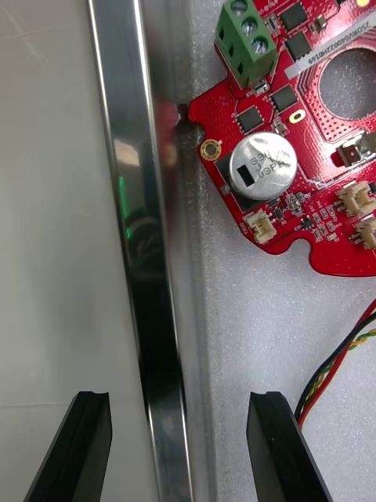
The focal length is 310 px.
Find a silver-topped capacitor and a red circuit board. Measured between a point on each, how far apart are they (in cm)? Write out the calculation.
Silver-topped capacitor: pixel (258, 166), depth ~ 7.4 cm
Red circuit board: pixel (332, 243), depth ~ 9.0 cm
Difference in the image plane ~ 3.1 cm
Depth difference = 9.0 - 7.4 = 1.6 cm
Distance = sqrt(difference in the image plane**2 + depth difference**2) = sqrt(3.1**2 + 1.6**2) = 3.5 cm
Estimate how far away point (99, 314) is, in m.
0.118
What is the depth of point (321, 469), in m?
0.130
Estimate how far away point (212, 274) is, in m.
0.106
